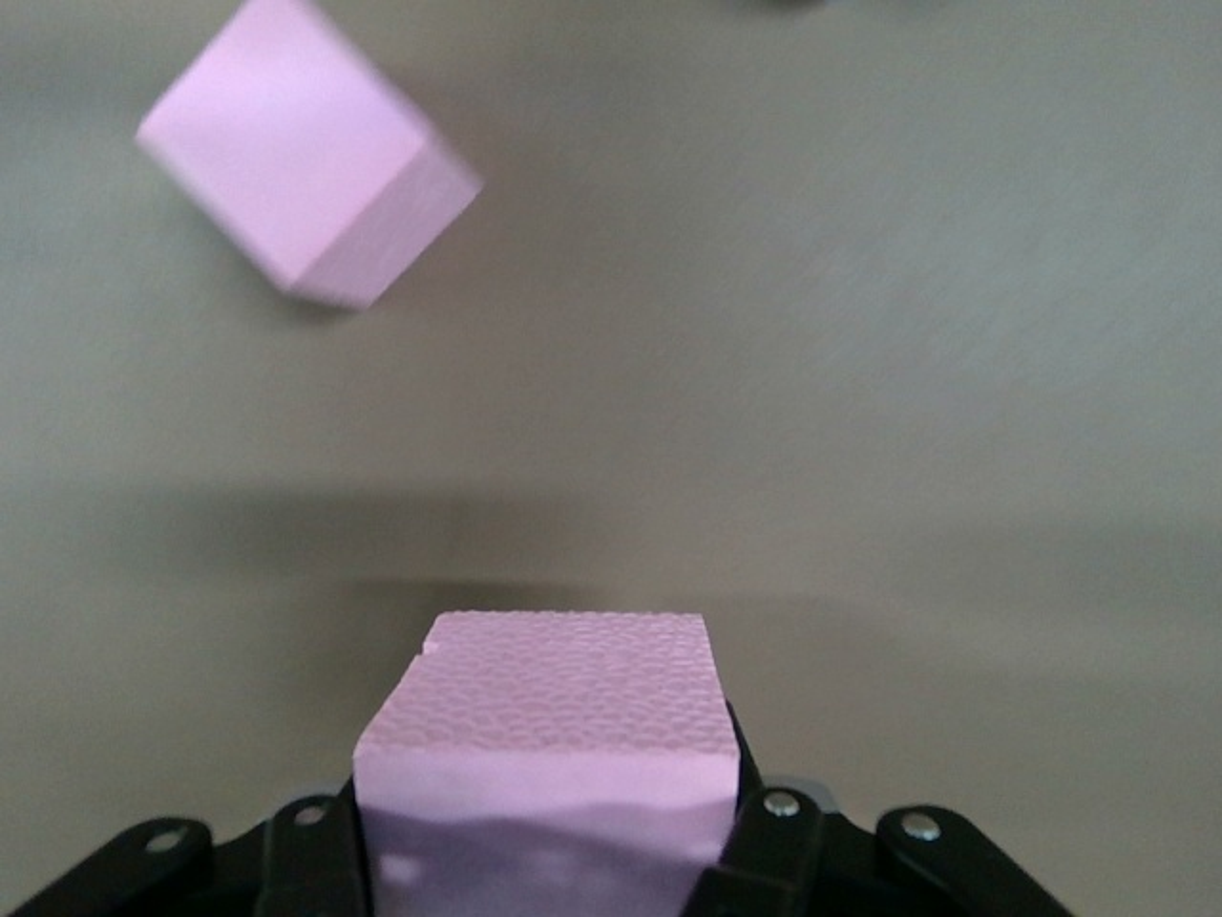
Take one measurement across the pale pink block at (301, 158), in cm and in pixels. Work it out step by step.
Physical span: about 5.6 cm
Endpoints: (229, 231), (383, 77)
Apparent span = sqrt((383 - 229)^2 + (231 - 77)^2) = 218 px
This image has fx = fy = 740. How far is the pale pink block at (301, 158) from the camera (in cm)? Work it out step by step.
Distance = focal length * physical span / apparent span = 740 * 5.6 / 218 = 19.0 cm
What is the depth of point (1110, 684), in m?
0.26
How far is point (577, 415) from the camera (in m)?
0.27
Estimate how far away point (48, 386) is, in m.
0.28
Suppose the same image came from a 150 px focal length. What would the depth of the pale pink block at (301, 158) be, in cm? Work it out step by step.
Distance = focal length * physical span / apparent span = 150 * 5.6 / 218 = 3.9 cm
